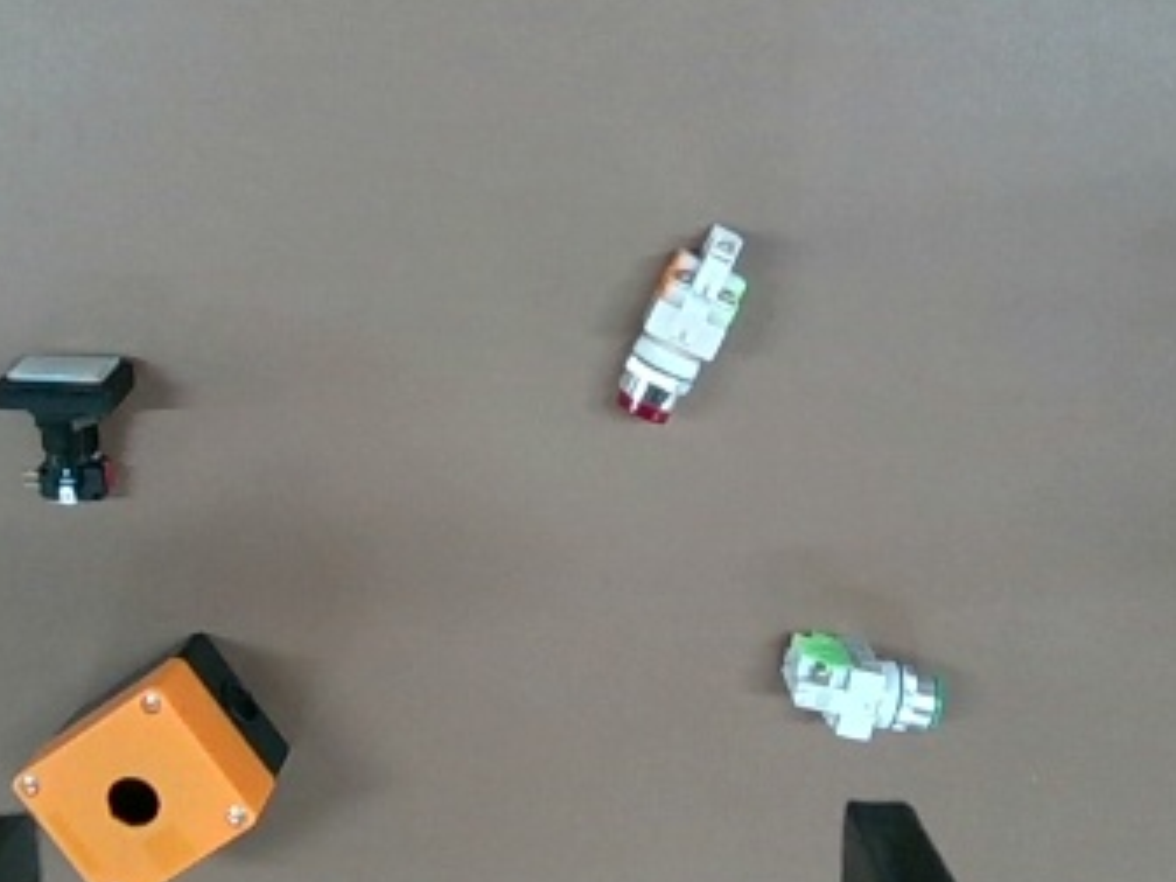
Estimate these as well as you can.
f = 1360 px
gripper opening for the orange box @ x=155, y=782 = 10 cm
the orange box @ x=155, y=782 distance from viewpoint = 54 cm
